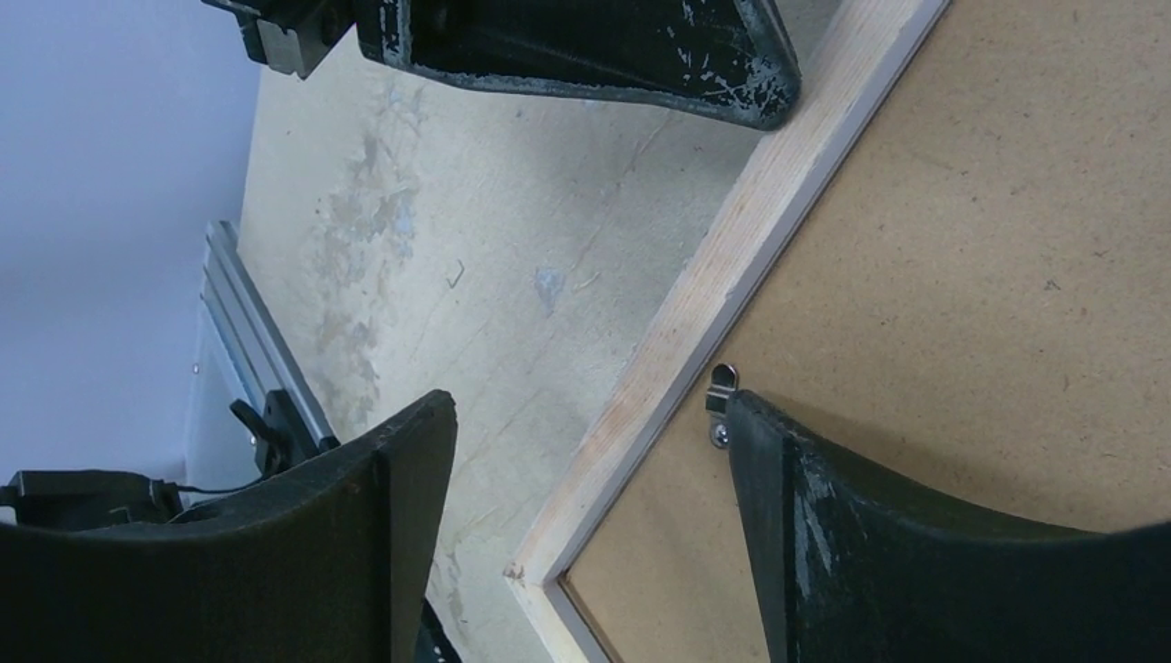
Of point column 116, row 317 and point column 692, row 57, point column 116, row 317 is higher.
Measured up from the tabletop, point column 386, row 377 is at 0 cm.
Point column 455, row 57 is 8 cm above the tabletop.
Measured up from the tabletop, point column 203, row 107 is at 2 cm.
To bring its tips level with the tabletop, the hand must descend 4 cm.
